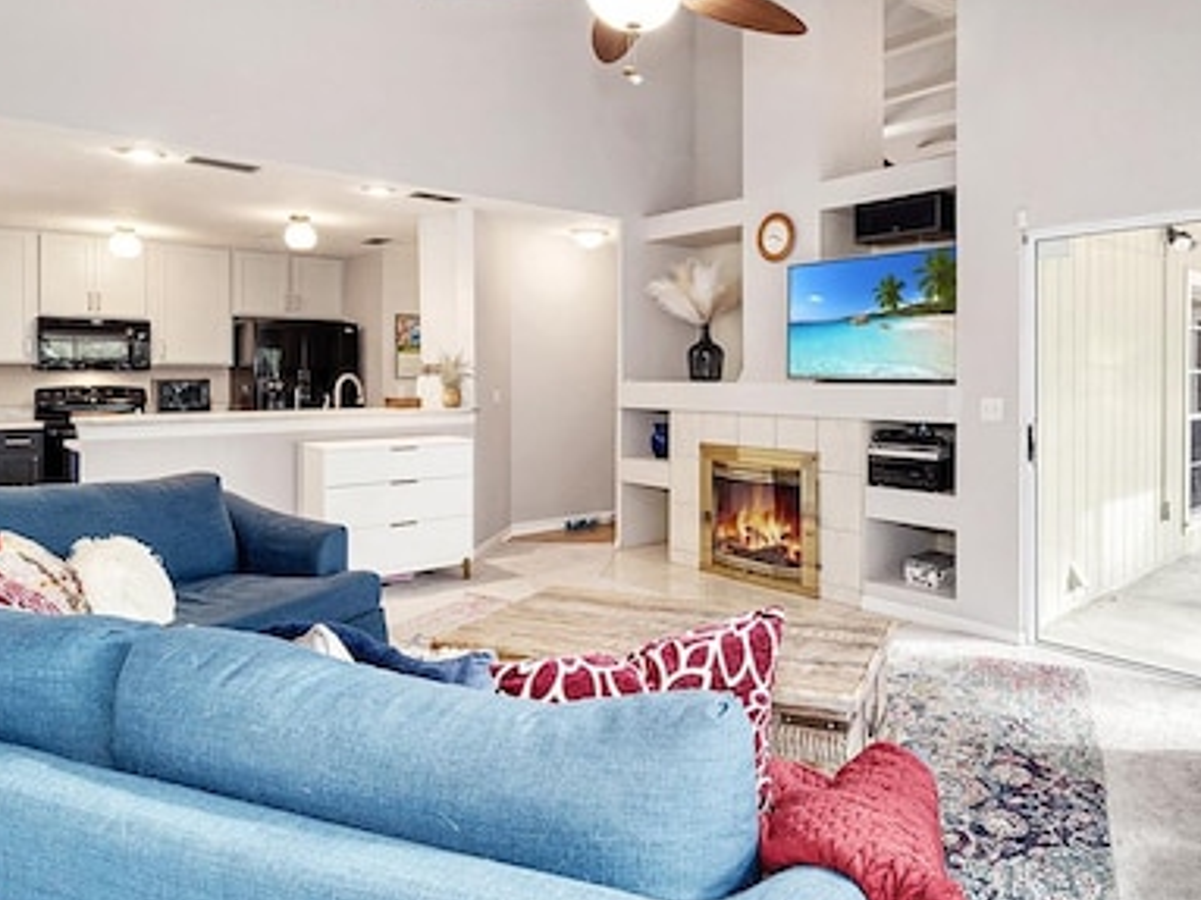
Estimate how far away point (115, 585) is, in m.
2.643
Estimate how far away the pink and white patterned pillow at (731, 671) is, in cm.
140.9
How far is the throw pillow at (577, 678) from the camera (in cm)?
136.9
